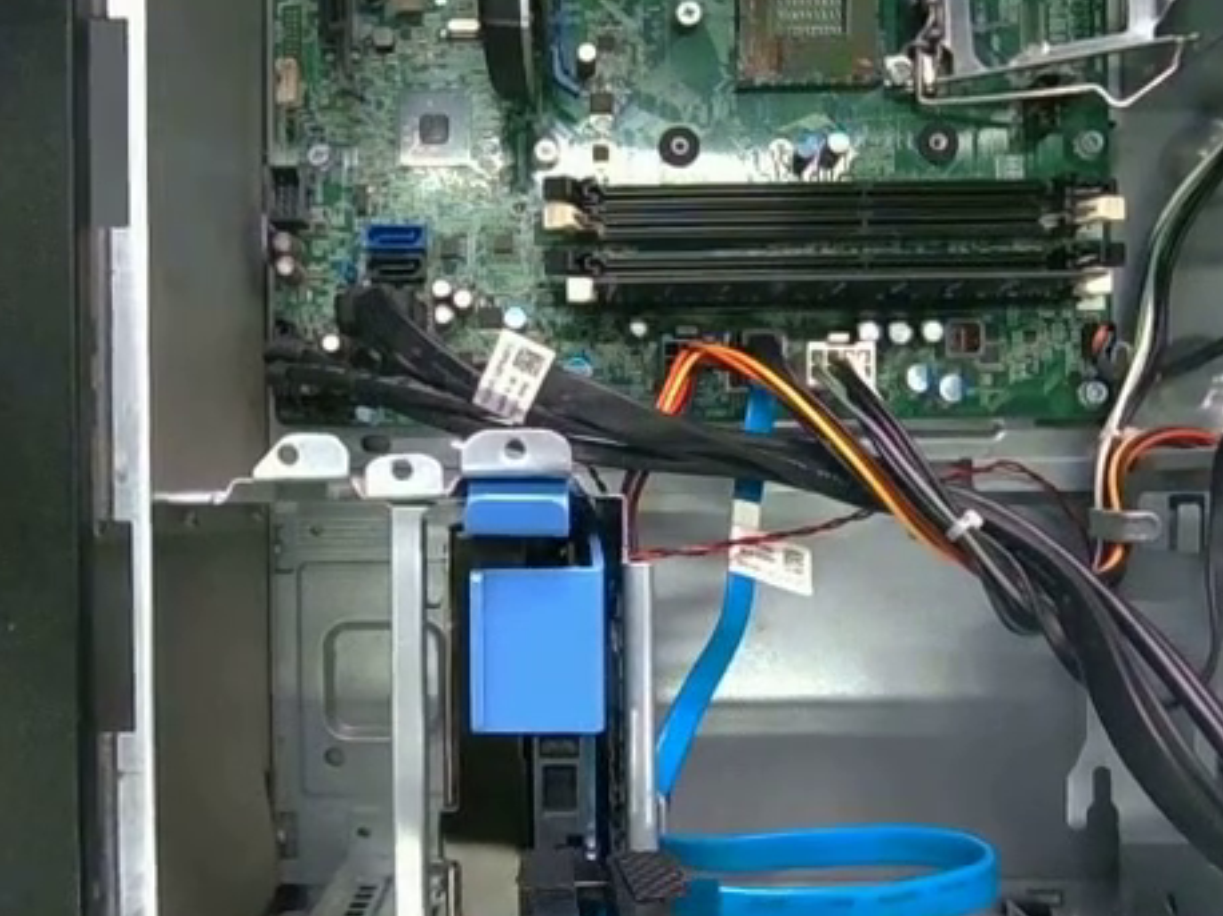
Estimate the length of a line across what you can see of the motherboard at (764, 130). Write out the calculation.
Real size ≈ 24.4 cm
Edge pixels: (273, 130), (1109, 130)
Size in pixels = 1109 - 273 = 836 px
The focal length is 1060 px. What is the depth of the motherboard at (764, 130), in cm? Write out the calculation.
Distance = focal length × real size / size in pixels = 1060 × 24.4 / 836 = 30.9 cm
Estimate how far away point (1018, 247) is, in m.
0.298
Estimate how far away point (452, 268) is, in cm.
31.0
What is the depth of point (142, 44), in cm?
16.2
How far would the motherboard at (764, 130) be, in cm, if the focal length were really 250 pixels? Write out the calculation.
Distance = focal length × real size / size in pixels = 250 × 24.4 / 836 = 7.3 cm
